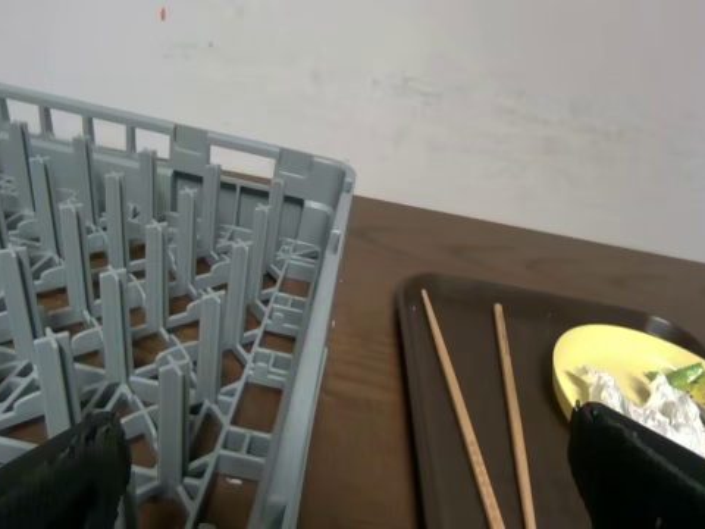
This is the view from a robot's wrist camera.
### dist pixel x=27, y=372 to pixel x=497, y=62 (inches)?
20.9

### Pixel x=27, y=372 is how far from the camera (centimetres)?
27.1

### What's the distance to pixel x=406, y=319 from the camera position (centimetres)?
40.5

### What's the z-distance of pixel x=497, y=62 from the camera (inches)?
21.3

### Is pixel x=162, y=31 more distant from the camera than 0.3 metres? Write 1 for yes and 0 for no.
1

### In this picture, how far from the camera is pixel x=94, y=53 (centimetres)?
53.7

